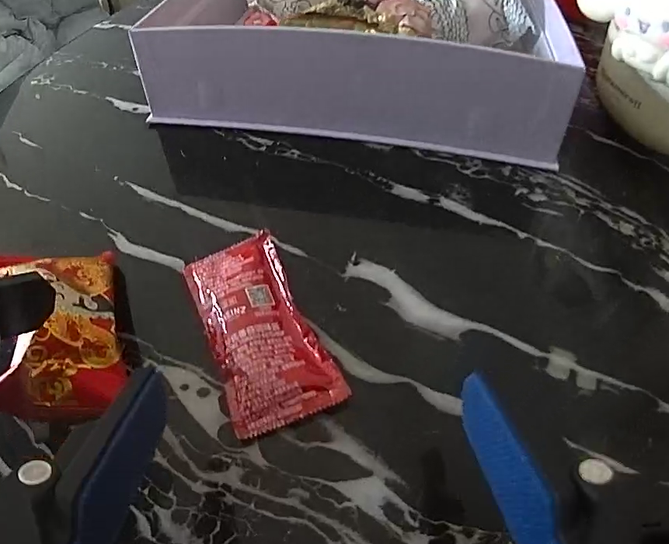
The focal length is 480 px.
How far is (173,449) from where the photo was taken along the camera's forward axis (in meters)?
0.143

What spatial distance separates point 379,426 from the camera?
0.488 feet

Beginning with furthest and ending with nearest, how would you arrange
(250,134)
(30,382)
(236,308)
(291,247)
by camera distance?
1. (250,134)
2. (291,247)
3. (236,308)
4. (30,382)

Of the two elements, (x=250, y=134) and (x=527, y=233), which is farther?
(x=250, y=134)

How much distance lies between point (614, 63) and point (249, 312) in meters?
0.230

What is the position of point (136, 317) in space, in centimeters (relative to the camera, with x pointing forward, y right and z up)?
(17.4, -7.7, -1.8)

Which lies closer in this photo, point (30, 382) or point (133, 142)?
point (30, 382)

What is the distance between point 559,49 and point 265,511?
0.818 ft

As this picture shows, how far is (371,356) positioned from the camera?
16.4cm

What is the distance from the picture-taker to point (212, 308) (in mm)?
171

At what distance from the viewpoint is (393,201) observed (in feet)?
0.685

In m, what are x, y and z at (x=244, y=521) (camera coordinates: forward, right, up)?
(0.130, -0.027, -0.076)

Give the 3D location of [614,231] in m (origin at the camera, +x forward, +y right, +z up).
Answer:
(0.196, 0.132, 0.017)

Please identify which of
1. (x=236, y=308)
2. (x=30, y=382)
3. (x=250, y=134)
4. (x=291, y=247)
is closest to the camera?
(x=30, y=382)

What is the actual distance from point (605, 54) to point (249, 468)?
27.4 centimetres

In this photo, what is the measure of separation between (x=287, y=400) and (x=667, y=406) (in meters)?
0.142

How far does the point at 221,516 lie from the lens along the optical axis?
0.131 meters

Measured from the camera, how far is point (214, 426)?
0.149m

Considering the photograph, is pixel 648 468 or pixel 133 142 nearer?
pixel 648 468

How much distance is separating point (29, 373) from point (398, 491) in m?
0.124

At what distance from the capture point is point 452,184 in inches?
8.46

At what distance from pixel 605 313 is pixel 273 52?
0.184 m

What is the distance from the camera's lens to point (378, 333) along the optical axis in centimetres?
16.9
